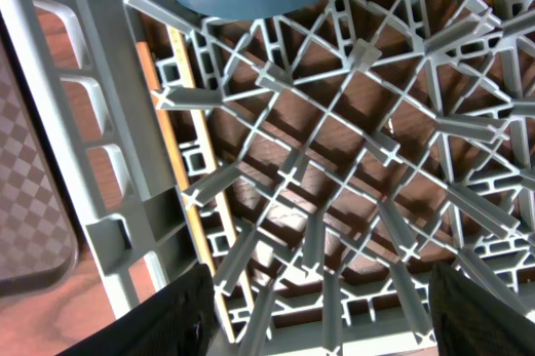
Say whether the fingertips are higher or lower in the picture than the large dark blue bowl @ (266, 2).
Lower
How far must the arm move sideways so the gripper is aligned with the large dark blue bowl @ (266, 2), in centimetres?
Left by 2.5 centimetres
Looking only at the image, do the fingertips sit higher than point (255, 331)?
Yes
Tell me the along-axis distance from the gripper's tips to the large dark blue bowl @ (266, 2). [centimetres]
11.8 centimetres
